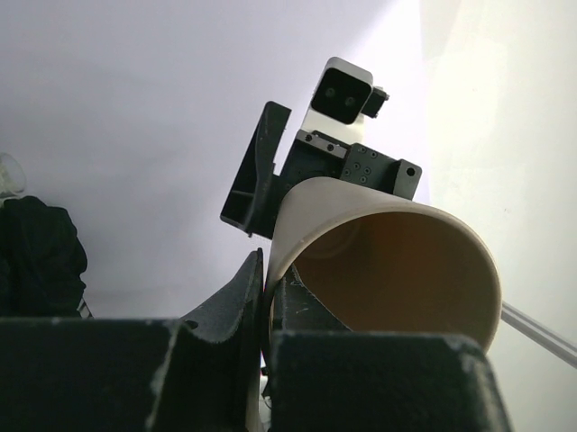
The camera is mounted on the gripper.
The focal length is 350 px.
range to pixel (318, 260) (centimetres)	22
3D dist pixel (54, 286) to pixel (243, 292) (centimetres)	58
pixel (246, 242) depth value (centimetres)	79
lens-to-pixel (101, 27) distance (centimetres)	62
